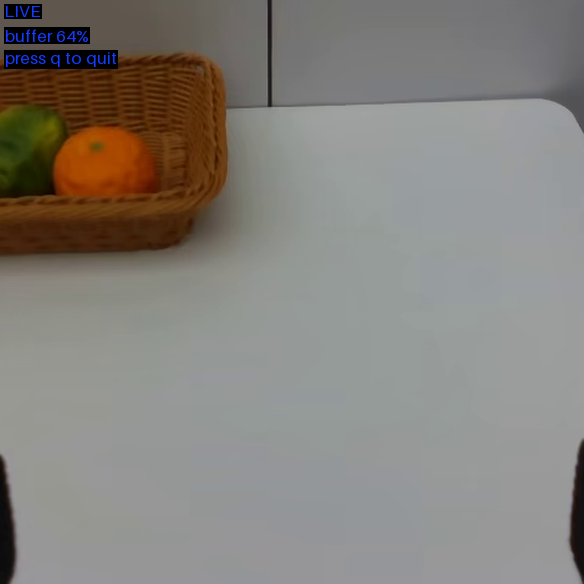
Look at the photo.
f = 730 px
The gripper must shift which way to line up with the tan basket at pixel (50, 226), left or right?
Left.
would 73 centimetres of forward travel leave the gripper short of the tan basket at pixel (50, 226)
No.
